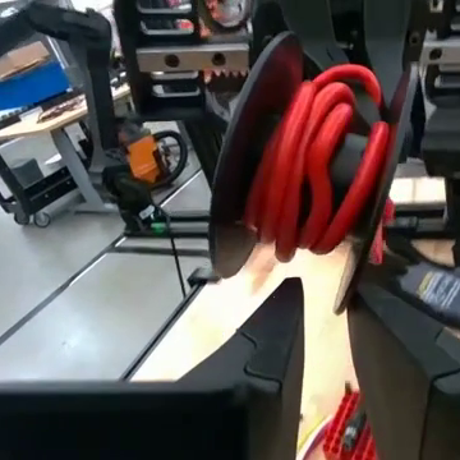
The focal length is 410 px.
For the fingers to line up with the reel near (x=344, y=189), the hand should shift 0.5 centimeters right.
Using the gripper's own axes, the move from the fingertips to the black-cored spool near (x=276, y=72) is 1.2 centimeters left, 5.6 centimeters up and 1.1 centimeters forward.
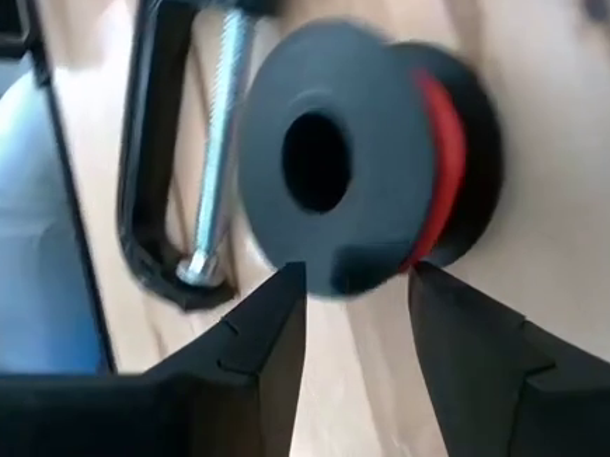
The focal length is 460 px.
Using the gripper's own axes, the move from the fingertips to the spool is 0.2 centimeters right, 3.0 centimeters up and 0.6 centimeters forward.
